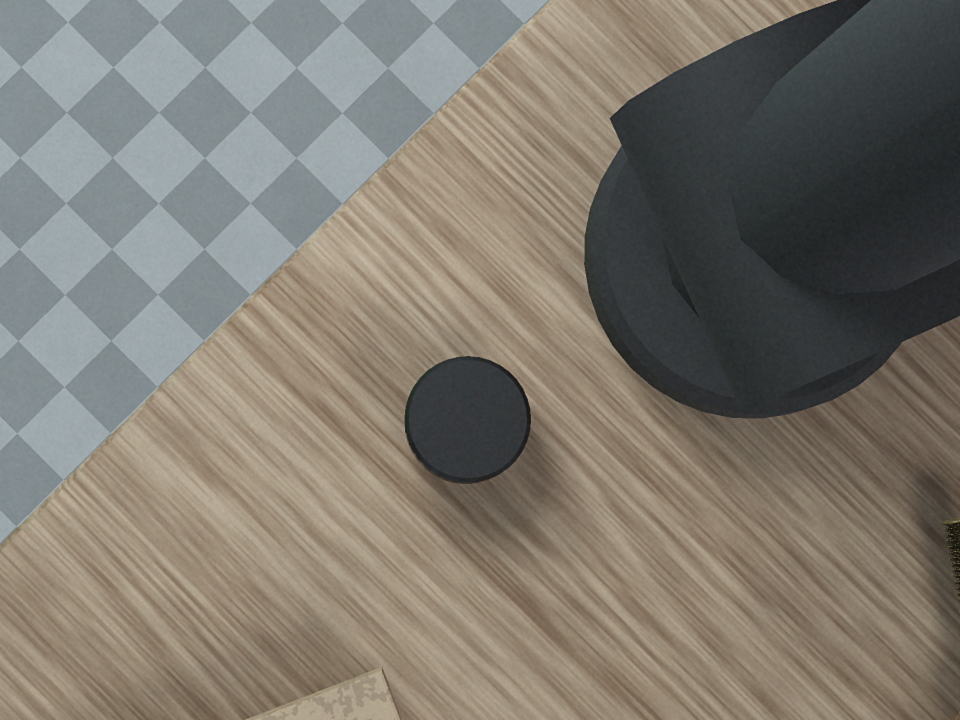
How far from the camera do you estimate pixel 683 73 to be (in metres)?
0.592

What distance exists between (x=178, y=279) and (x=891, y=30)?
92.1 cm

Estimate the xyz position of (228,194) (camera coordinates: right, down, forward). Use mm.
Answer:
(-154, -101, 1356)

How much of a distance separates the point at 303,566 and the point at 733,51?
0.241 meters

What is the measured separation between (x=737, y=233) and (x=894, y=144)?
0.117 meters

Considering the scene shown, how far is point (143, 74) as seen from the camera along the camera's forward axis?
4.462ft

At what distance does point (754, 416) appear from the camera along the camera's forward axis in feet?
2.366

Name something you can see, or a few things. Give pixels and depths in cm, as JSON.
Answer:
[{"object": "cylinder", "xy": [467, 420], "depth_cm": 70.9}]

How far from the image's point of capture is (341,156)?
1.360 meters

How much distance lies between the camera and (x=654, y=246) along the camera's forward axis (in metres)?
0.705

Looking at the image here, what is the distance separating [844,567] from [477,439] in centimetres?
13.2

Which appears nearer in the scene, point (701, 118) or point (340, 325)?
point (701, 118)

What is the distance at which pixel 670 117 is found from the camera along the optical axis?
59.8cm

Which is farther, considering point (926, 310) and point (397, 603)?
point (397, 603)

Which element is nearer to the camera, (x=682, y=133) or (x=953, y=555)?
(x=682, y=133)

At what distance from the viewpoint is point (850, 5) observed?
59.5 centimetres

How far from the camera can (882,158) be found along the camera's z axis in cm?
48.8

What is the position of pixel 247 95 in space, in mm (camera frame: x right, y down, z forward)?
(-143, -162, 1361)
